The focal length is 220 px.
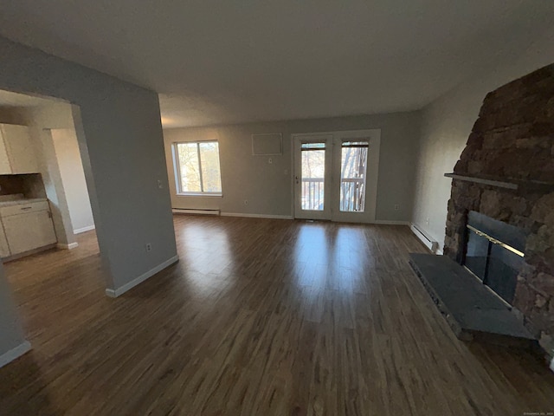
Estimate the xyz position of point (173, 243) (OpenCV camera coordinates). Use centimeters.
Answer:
(-156, 53, 330)

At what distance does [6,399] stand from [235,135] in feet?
17.1

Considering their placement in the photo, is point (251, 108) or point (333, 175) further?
point (333, 175)

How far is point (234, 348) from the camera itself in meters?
1.75

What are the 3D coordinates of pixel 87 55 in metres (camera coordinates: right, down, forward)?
(-1.60, -1.29, 1.86)

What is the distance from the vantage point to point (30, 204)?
11.9 feet

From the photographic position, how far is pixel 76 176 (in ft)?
15.4

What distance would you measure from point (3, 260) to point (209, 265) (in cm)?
330

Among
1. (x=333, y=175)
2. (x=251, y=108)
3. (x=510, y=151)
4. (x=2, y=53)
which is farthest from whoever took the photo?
(x=333, y=175)

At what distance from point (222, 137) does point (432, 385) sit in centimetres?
572

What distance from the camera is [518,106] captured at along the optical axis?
1.83 m

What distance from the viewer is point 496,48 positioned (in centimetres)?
188

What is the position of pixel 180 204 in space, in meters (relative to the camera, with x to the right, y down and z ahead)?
(-2.86, -0.12, 6.50)

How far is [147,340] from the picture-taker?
1860 mm

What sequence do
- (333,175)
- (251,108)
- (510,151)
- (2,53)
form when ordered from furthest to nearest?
(333,175), (251,108), (510,151), (2,53)

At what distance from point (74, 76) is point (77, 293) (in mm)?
2308

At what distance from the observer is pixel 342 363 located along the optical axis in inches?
63.1

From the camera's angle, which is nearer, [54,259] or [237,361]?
[237,361]

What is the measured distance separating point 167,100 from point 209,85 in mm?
986

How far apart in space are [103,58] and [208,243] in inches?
117

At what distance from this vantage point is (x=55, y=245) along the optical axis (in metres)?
3.98

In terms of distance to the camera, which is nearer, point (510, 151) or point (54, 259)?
point (510, 151)

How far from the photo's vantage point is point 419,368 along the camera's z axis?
5.07 ft
